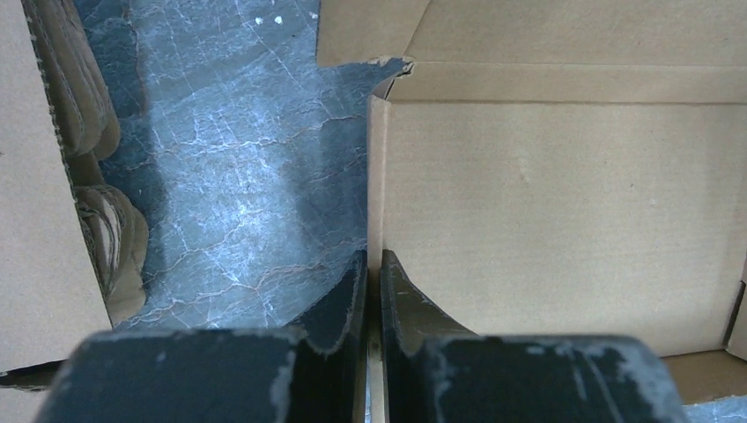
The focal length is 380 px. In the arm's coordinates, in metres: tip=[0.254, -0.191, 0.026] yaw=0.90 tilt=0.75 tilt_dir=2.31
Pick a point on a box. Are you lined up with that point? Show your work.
Box: pixel (558, 116)
Where the gripper would land if lowered vertically: (369, 250)
Gap right in the image ≈ 0.080 m
Gap up in the image ≈ 0.056 m
Image right, in the arm's axes = (cos(yaw), sin(yaw)) = (cos(0.90), sin(0.90)) = (0.622, 0.783)
Image up, in the arm's axes = (-sin(yaw), cos(yaw)) = (-0.783, 0.622)
Move = gap right × image right + gap up × image up = 0.080 × (0.622, 0.783) + 0.056 × (-0.783, 0.622) = (0.006, 0.097) m
Target = tip + move = (0.254, -0.191) + (0.006, 0.097) = (0.260, -0.094) m
Length of the move = √(0.006² + 0.097²) = 0.097 m
Lined up (within 0.02 m)? 0.097 ≥ 0.02, so no
